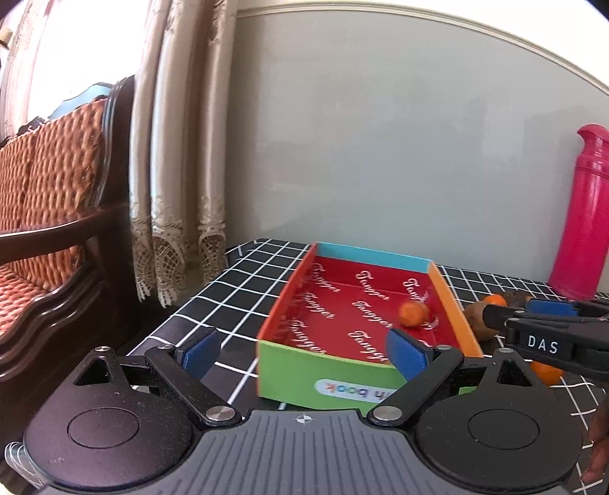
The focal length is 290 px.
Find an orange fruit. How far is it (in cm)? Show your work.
Position in the image: (413, 314)
Endpoints: (414, 300), (414, 328)
Apparent size = 328 - 300 = 28 px
Actual size ≈ 3.1 cm
Distance = focal length × actual size / apparent size = 290 × 3.1 / 28 = 32.1 cm
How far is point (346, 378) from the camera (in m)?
0.174
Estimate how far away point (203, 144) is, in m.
0.501
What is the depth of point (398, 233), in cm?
55.6
